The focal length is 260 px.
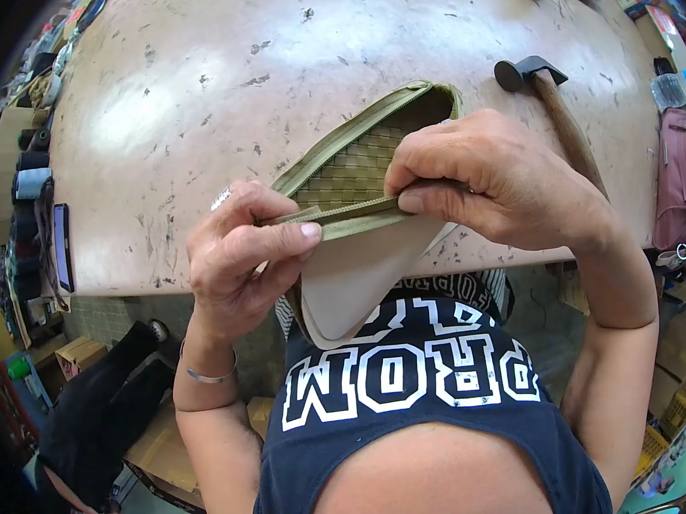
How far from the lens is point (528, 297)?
37.68 inches

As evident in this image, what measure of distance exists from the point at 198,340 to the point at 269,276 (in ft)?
0.304

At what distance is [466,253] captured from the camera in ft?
0.730

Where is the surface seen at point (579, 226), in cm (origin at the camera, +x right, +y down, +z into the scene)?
(10.3, -1.4, 8.0)

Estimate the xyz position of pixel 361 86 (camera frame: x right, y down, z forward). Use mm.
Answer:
(14, -156, 204)

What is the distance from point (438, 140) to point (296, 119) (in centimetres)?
16.7

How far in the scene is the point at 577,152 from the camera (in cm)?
16.7

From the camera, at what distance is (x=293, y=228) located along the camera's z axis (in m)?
0.121

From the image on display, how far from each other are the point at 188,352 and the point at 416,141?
0.225m

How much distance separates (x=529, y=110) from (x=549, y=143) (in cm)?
4.1

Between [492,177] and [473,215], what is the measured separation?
0.93 inches

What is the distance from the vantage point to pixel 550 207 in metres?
0.080

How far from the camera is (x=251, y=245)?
0.102 metres

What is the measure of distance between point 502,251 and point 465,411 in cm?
15.1

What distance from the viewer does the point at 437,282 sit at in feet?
0.978

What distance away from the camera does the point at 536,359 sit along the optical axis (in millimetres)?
1023

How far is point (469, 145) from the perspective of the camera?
8.5cm

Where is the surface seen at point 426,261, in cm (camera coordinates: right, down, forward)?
(7.5, 0.4, 22.8)
